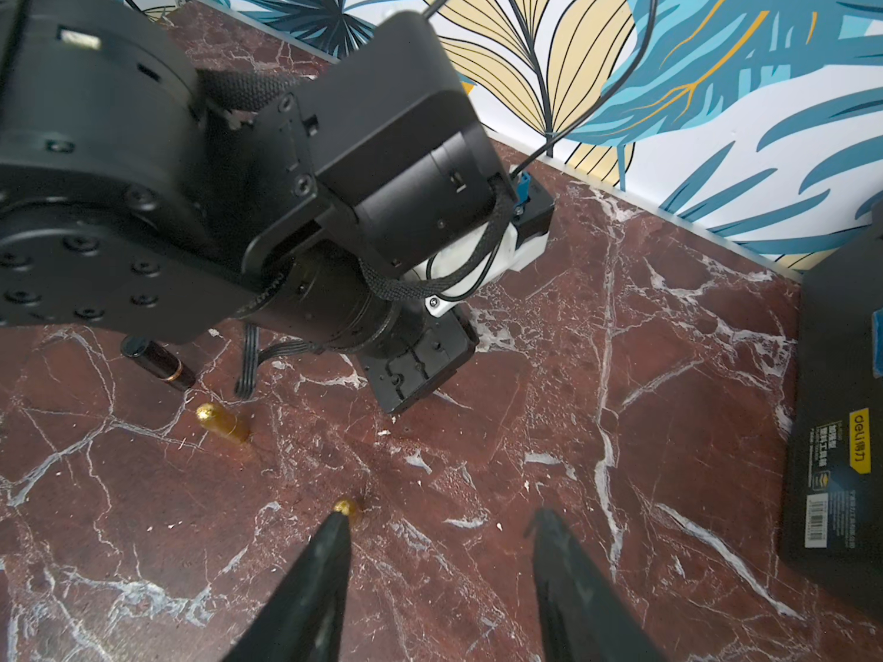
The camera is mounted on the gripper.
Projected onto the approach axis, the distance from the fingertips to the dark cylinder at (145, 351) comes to 18.7 centimeters.
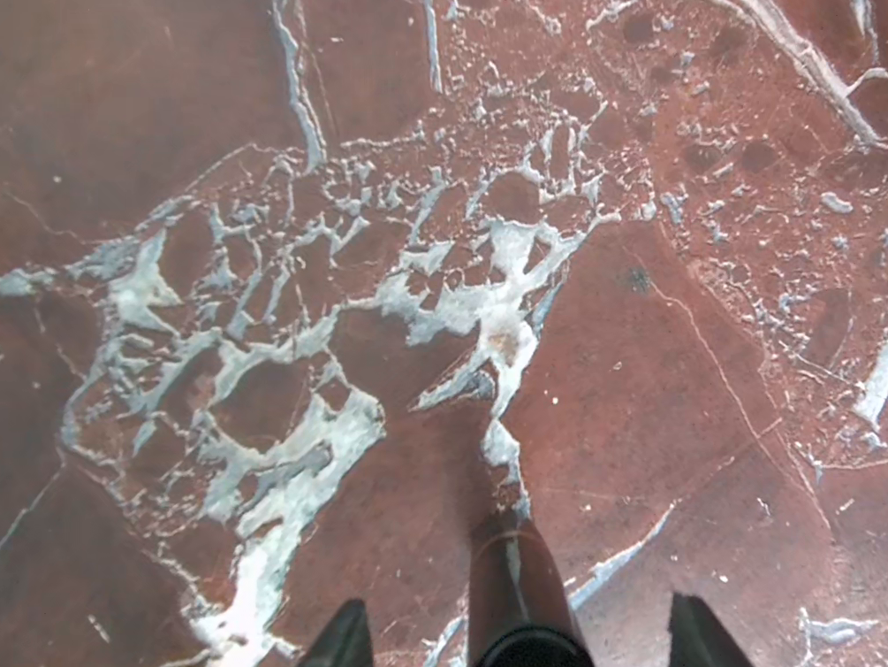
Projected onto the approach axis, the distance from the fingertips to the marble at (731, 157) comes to 11.9 centimeters.
